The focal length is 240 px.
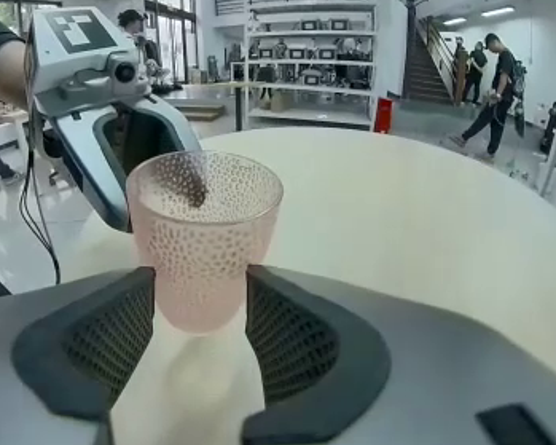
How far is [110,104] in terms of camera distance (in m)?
0.146

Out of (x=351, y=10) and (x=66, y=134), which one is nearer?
(x=66, y=134)

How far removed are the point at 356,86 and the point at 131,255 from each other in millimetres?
4204

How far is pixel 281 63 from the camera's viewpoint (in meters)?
3.165

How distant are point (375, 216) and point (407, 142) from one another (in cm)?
50.3

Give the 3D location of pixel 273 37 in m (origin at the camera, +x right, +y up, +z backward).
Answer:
(0.107, 2.801, -3.096)

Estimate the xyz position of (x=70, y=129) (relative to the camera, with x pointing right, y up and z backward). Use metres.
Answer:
(-0.141, 0.057, -0.117)

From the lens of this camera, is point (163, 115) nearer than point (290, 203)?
Yes

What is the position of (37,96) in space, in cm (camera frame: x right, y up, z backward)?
(-17.5, 8.4, -10.2)

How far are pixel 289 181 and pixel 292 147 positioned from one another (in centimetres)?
21.0

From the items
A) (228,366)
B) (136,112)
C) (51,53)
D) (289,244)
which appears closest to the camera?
(51,53)

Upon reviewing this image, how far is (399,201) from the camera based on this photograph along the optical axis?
0.482 metres

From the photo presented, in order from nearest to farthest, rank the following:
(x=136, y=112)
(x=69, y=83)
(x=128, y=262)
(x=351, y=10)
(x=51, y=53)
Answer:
1. (x=51, y=53)
2. (x=69, y=83)
3. (x=136, y=112)
4. (x=128, y=262)
5. (x=351, y=10)

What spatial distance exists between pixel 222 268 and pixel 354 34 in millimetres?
3924

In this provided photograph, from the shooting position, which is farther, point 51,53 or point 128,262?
point 128,262

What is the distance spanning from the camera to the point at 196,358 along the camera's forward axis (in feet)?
0.685

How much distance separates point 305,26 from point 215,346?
13.164ft

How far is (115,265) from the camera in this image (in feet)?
0.864

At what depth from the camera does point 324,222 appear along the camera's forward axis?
1.337ft

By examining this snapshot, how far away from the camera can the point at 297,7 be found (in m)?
2.713

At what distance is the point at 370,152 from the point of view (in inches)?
27.28

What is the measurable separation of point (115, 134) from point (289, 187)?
35.9 centimetres

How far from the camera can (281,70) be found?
349.9 cm
